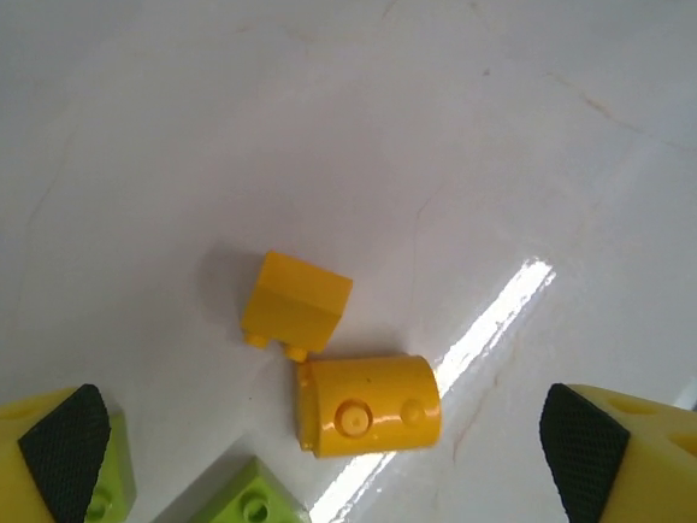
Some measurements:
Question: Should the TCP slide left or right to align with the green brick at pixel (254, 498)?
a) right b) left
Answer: b

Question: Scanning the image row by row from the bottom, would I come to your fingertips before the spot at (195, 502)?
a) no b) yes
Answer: a

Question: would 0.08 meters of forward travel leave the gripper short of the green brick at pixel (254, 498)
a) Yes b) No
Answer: b

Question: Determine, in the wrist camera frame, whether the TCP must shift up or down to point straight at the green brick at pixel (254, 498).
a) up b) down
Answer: b

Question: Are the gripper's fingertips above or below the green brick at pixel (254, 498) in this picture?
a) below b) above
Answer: b

